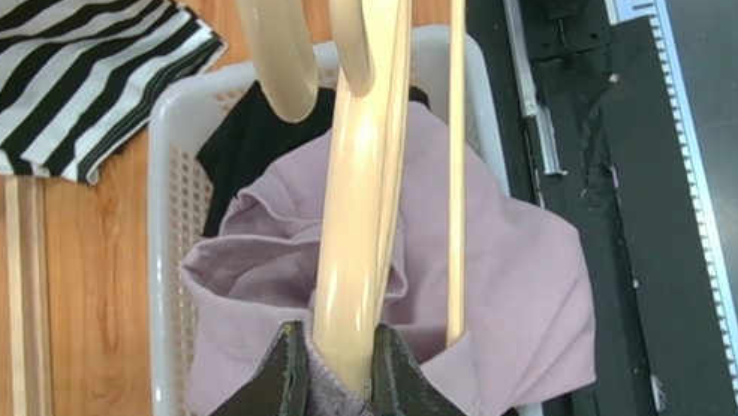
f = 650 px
| the spot at pixel x=363, y=258 observed depth (cm) | 13.0 |
| less depth (the spot at pixel x=382, y=235 vs the spot at pixel x=494, y=394) | spot at pixel x=382, y=235 |
| depth difference (the spot at pixel x=199, y=199 farther than the spot at pixel x=339, y=388) (cm) | 42.0 |
| the spot at pixel x=199, y=199 / the spot at pixel x=494, y=394 distance (cm) | 31.2 |
| measured depth of the spot at pixel x=291, y=77 (cm) | 11.7 |
